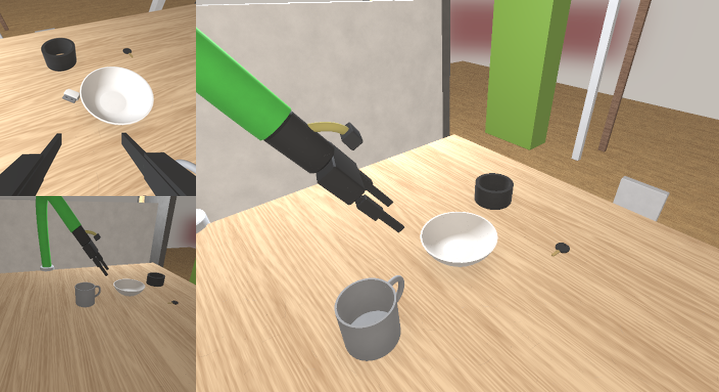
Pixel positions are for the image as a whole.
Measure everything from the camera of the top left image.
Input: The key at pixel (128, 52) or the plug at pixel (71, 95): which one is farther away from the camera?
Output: the key
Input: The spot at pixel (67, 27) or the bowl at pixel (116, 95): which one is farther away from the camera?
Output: the spot at pixel (67, 27)
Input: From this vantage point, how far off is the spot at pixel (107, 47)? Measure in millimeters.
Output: 415 mm
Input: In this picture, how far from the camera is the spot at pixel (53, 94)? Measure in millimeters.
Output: 289 mm
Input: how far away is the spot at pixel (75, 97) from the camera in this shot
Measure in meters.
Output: 0.274 m
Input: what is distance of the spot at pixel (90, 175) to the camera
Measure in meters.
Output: 0.199 m
